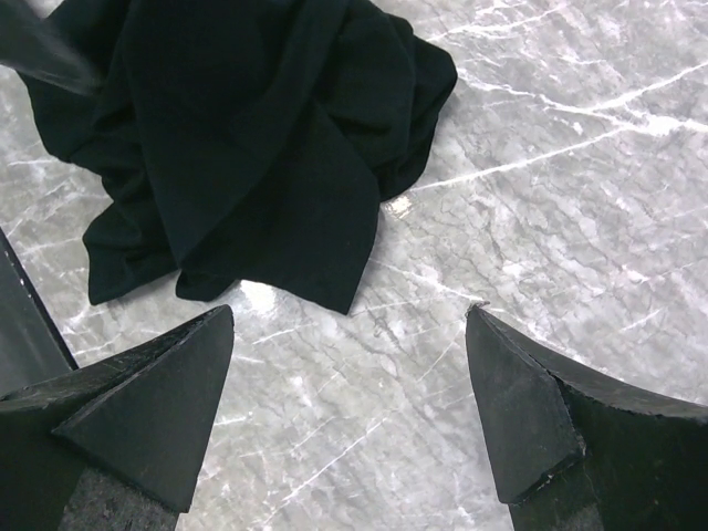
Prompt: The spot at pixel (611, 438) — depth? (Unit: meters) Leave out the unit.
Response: 0.061

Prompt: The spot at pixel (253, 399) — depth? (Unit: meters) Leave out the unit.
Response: 0.300

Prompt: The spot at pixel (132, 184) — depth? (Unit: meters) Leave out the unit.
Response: 0.271

